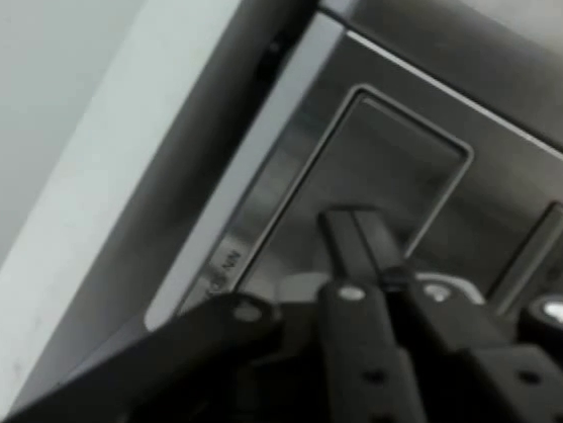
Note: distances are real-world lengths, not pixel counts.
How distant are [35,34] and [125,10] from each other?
0.072 metres

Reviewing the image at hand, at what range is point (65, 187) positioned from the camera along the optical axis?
0.170m

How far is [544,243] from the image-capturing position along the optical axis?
0.171 m

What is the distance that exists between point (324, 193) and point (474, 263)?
0.121 ft

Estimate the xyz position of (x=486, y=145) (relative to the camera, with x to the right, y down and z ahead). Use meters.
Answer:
(0.045, -0.015, 0.170)

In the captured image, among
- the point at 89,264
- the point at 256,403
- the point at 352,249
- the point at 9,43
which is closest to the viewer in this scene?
the point at 256,403

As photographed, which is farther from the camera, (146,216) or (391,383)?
(146,216)

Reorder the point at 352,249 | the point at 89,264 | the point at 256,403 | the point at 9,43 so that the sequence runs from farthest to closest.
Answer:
1. the point at 9,43
2. the point at 89,264
3. the point at 352,249
4. the point at 256,403

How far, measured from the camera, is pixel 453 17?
0.166 m

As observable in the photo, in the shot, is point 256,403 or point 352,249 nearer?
point 256,403

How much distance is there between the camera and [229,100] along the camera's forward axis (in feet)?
0.669

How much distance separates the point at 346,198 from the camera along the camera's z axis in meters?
0.174

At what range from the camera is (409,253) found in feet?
0.572

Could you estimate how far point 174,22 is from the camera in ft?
0.531

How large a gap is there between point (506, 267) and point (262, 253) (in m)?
0.055

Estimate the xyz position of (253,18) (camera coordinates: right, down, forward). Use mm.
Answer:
(-7, -47, 179)

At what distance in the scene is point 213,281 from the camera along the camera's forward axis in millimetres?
180

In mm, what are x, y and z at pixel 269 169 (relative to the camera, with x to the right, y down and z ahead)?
(-3, -10, 175)

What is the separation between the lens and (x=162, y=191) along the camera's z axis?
190 mm

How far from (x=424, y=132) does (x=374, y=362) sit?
0.081 metres

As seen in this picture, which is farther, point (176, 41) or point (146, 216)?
point (146, 216)

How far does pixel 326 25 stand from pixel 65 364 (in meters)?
0.114
